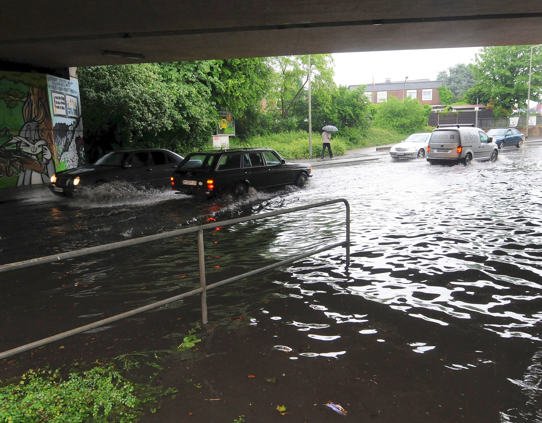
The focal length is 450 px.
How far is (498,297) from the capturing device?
17.3 ft

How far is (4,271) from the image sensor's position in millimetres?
2820

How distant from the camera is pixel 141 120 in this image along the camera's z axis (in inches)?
808

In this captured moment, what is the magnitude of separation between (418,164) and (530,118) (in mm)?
37896

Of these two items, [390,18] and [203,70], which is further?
[203,70]

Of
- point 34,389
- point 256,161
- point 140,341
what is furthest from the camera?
point 256,161

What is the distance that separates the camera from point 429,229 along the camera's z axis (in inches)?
344

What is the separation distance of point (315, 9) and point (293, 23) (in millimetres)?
1395

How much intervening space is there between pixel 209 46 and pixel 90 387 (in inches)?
480

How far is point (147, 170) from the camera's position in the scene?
44.8 feet

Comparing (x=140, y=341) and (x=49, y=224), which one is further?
(x=49, y=224)

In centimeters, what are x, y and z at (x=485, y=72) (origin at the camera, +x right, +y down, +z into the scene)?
(2431, -1578, 5106)

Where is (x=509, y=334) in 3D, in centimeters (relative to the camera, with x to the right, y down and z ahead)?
(228, 118, 432)

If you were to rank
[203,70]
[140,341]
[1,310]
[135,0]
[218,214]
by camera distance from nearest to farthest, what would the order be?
[140,341] → [1,310] → [135,0] → [218,214] → [203,70]

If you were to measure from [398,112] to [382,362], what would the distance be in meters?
49.1

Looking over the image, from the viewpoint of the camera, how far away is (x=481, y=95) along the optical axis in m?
53.4

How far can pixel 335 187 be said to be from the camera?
15.5m

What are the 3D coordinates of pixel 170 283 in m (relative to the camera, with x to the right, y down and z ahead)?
(-1.32, 0.95, 5.90)

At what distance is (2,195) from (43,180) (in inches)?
112

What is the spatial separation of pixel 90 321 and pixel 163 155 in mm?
10086

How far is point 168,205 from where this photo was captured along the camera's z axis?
12289 mm

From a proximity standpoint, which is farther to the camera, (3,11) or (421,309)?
(3,11)

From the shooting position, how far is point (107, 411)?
121 inches
